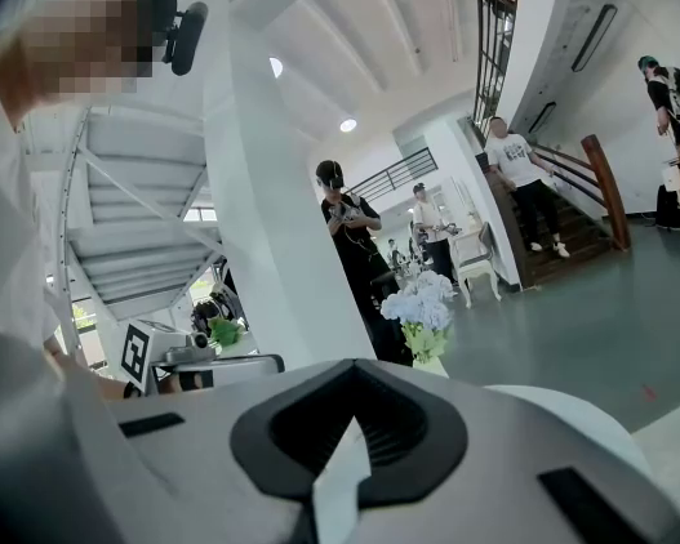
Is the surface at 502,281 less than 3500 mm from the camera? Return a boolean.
true
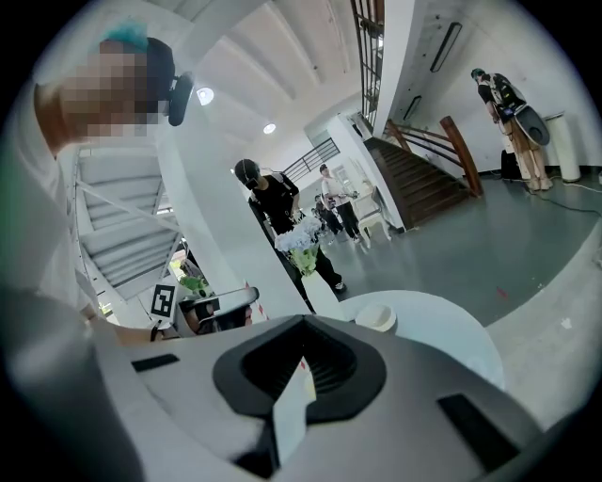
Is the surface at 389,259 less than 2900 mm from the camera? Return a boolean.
true
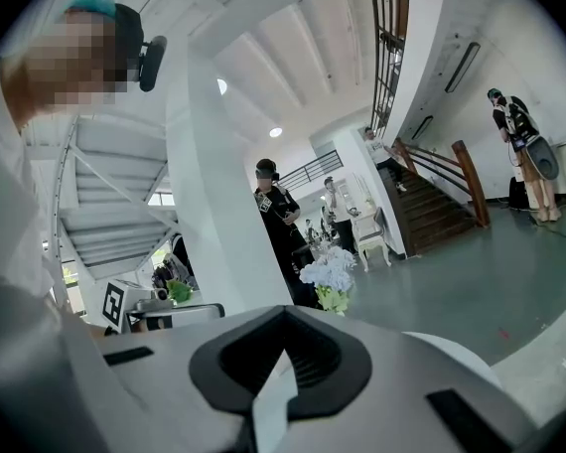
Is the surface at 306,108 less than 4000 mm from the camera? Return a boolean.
false
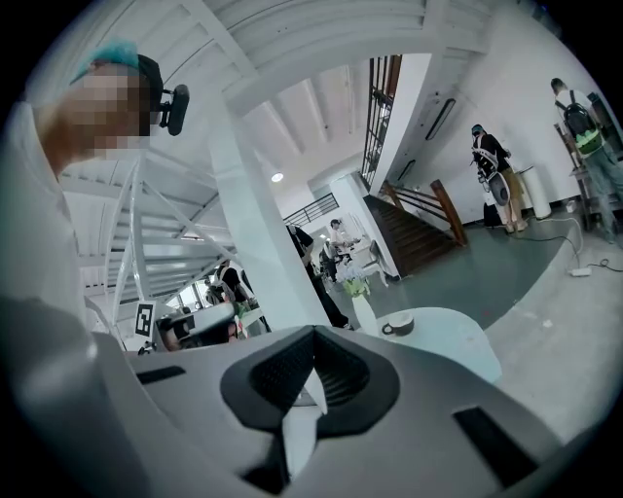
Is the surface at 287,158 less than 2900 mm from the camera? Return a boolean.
false
